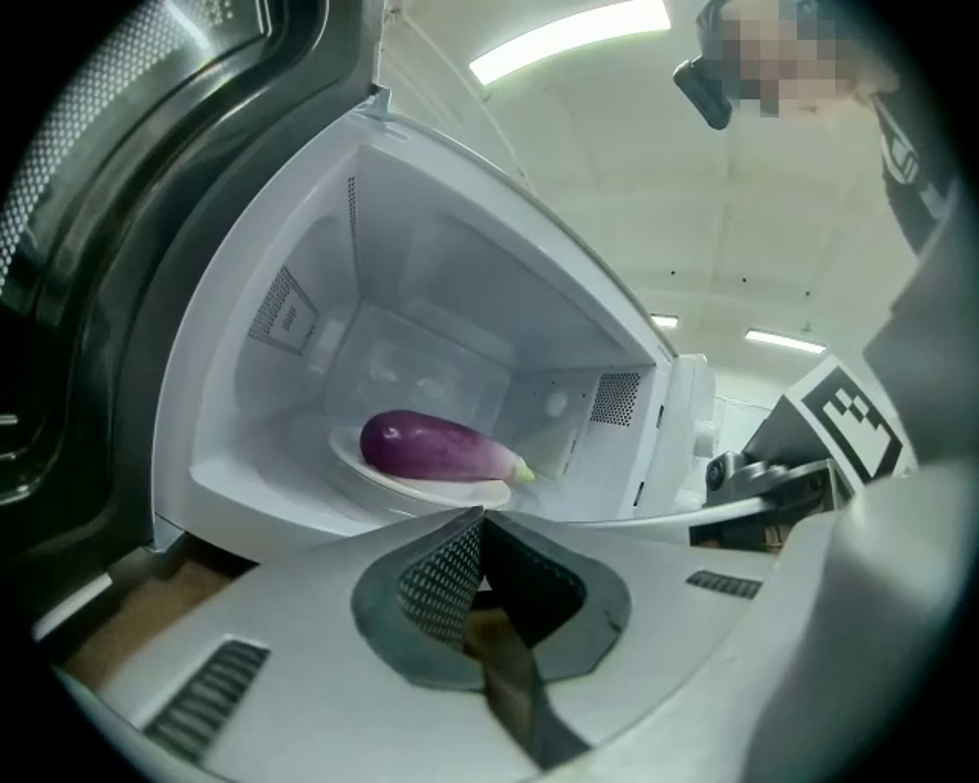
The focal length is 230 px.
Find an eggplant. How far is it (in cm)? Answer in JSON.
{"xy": [406, 444], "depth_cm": 13.3}
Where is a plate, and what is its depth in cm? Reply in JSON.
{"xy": [467, 499], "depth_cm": 13.9}
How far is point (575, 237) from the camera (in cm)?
13.4
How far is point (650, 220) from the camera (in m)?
2.120
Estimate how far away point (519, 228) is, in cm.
11.6
